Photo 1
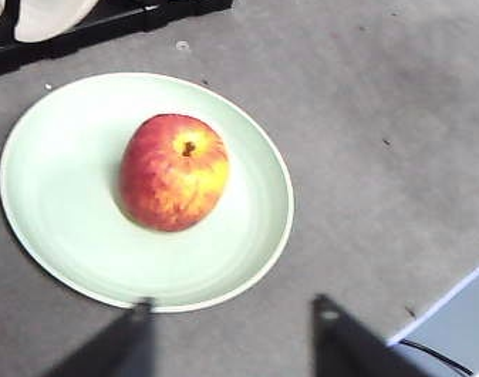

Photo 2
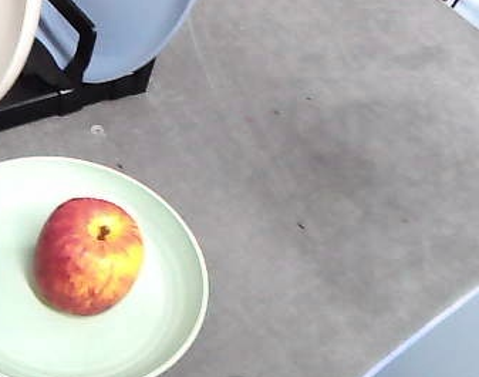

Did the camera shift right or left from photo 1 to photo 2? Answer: Right
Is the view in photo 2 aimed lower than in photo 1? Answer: No
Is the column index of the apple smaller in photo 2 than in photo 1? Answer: Yes
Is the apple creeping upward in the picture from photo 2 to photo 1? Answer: Yes
